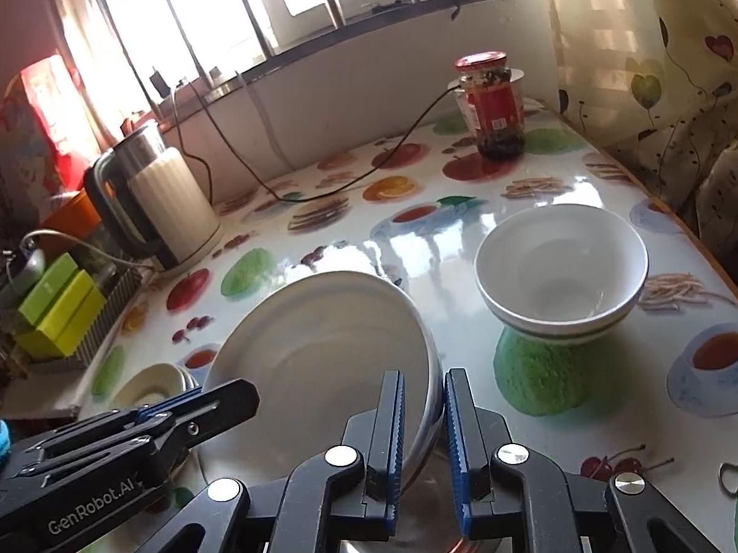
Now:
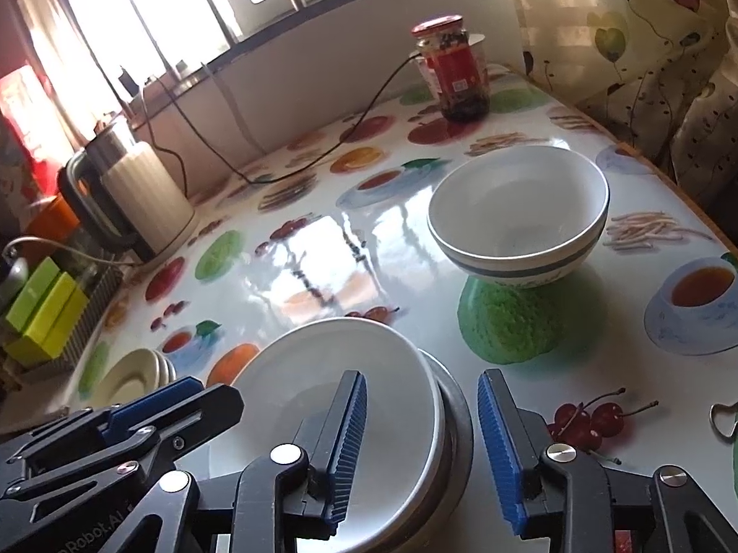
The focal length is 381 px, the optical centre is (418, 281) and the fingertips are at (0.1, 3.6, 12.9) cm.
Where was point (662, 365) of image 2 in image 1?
[680, 425]
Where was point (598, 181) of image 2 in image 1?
[639, 250]
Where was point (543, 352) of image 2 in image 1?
[573, 406]
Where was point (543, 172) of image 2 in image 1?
[585, 234]
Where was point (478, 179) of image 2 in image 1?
[523, 234]
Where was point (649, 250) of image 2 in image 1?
[675, 313]
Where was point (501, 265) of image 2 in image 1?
[545, 328]
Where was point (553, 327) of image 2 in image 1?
[583, 383]
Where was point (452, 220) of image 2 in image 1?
[497, 275]
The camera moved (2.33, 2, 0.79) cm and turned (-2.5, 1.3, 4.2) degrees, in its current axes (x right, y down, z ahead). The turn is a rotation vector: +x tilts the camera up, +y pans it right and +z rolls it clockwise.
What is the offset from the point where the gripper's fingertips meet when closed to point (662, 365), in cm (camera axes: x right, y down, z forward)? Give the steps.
In image 1: (680, 425)
Lens distortion: too large to triangulate
Estimated depth ≈ 17.1 cm
Right of the camera ≈ 13.2 cm
Down from the camera ≈ 4.5 cm
From the fingertips = (right, down, depth) - fingertips = (13.2, 4.5, 17.1) - (0.1, 3.6, 12.9) = (13.1, 0.9, 4.2) cm
Between the fingers? no
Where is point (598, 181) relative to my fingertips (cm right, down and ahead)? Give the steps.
In image 1: (639, 250)
Lens distortion: too large to triangulate
Estimated depth ≈ 20.2 cm
Right of the camera ≈ 10.7 cm
Down from the camera ≈ -5.9 cm
From the fingertips = (right, down, depth) - fingertips = (10.7, -5.9, 20.2) - (0.1, 3.6, 12.9) = (10.6, -9.5, 7.3) cm
Between the fingers? no
